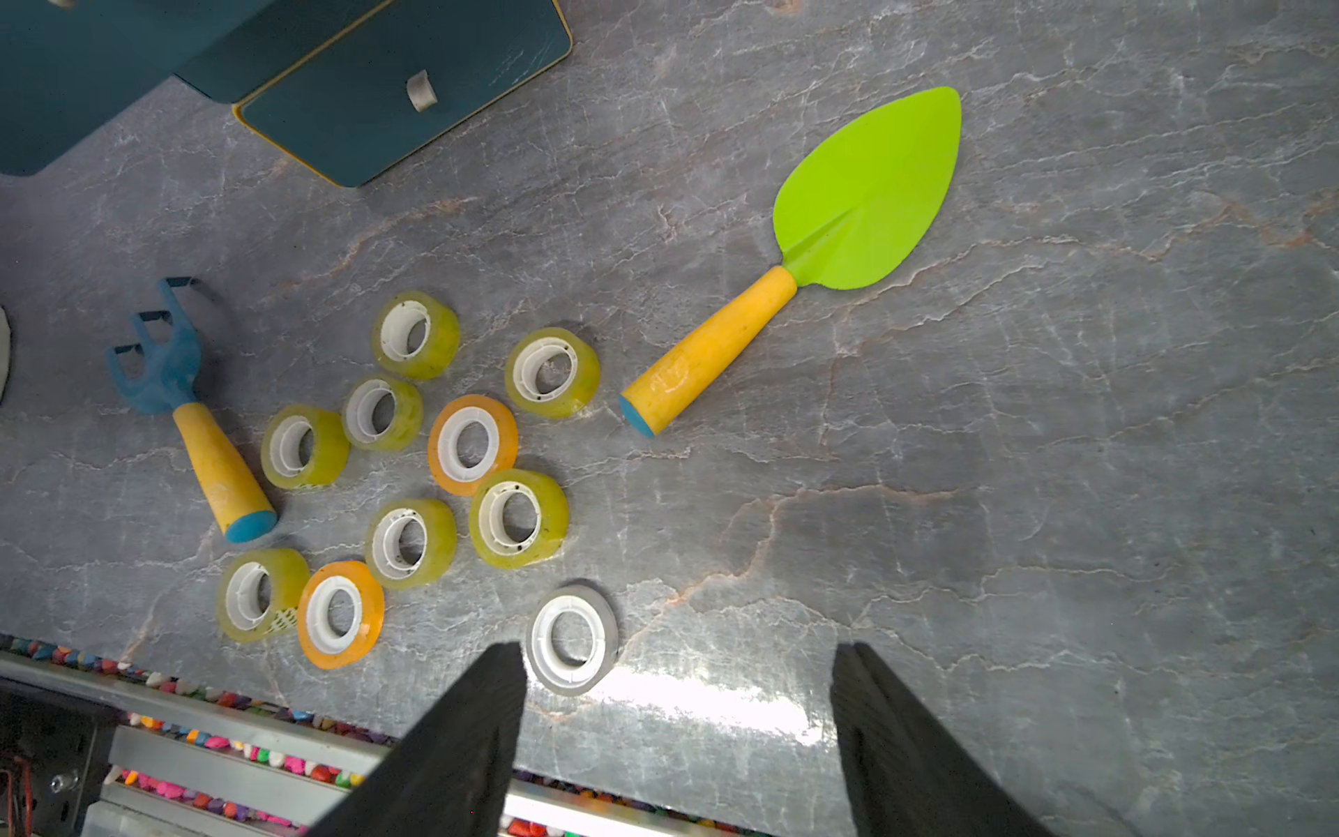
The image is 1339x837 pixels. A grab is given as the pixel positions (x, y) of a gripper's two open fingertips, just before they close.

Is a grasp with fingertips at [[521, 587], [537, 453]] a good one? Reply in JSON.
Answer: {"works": true}

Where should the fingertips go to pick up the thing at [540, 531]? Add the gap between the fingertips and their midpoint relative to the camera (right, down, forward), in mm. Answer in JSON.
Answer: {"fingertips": [[523, 589], [526, 451]], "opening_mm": 68, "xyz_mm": [-79, 56, 253]}

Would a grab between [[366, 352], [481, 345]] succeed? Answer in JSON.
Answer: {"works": true}

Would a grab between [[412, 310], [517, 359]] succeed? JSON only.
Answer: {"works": false, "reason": "finger_hits_object"}

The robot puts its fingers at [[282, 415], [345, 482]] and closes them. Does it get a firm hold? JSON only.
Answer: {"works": true}

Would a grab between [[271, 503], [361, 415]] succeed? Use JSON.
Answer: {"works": false, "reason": "blocked"}

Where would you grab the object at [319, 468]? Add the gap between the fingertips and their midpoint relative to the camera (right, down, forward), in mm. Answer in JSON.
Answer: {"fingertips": [[298, 507], [323, 391]], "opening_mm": 68, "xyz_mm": [-228, 24, 296]}

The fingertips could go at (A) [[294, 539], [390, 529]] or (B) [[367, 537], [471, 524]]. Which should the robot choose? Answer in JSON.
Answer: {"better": "B", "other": "finger_hits_object"}

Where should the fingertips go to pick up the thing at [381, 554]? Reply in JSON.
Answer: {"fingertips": [[416, 608], [419, 481]]}

